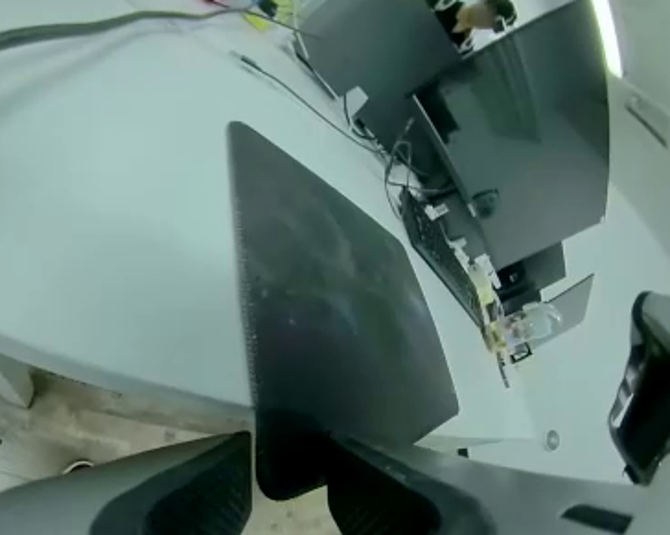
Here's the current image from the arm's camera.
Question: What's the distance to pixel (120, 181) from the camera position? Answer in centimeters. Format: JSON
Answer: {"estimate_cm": 8.6}

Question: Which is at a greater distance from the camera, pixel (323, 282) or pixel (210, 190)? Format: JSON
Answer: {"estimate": "pixel (323, 282)"}

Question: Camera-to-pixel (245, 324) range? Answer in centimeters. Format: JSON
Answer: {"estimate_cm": 10.5}

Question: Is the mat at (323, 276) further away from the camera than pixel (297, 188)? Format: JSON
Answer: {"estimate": false}

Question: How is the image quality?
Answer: The image is somewhat soft and hazy, with bright lighting.

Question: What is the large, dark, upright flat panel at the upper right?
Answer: A computer monitor

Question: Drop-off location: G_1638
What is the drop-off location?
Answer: G_1638

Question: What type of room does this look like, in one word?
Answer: Office

